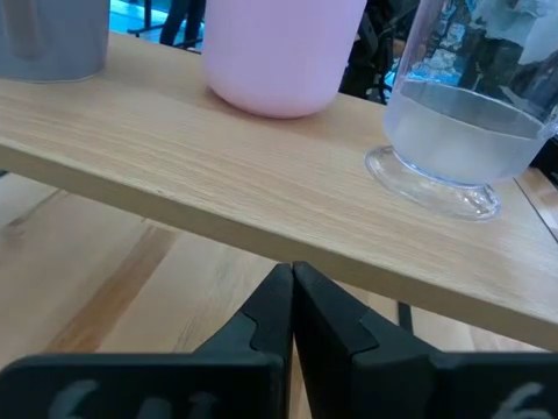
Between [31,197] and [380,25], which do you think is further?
[380,25]

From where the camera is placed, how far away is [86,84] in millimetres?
196

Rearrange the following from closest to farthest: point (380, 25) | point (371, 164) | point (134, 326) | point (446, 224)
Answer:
point (446, 224) < point (371, 164) < point (134, 326) < point (380, 25)

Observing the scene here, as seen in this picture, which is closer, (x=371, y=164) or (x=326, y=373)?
(x=326, y=373)

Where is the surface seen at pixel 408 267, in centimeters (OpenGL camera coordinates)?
(4.4, -1.9, -13.0)

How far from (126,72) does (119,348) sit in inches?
6.81

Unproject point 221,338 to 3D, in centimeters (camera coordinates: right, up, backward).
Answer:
(-1.0, -2.2, -6.2)

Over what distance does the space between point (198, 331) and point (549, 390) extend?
24.8 centimetres

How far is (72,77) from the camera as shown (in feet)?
0.64

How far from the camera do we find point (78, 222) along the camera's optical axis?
0.32 meters

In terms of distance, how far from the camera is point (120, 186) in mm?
131

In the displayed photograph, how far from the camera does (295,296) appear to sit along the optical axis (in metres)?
0.09

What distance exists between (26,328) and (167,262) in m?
0.11

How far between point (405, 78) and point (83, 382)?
17.1 centimetres

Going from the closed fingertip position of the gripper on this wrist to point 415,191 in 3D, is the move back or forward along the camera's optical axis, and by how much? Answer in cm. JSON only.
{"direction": "forward", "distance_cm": 6.1}

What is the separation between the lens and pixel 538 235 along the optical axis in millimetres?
170

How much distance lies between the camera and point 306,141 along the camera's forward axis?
0.650 ft

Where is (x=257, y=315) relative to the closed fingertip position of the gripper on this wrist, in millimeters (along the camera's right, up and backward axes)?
(-7, 0, 39)

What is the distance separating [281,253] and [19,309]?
0.21 m

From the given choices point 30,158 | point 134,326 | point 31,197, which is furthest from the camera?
point 31,197

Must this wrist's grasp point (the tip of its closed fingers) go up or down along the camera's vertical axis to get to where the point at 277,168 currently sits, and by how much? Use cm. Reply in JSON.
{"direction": "up", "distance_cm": 3.8}

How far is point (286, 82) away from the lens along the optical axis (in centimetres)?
19.1

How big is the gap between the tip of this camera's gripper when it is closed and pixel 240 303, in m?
0.19

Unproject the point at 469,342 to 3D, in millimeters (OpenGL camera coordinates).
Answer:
(153, -108, -312)

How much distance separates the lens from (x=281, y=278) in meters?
0.09

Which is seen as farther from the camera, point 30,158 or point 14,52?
point 14,52

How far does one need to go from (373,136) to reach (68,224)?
0.26 m
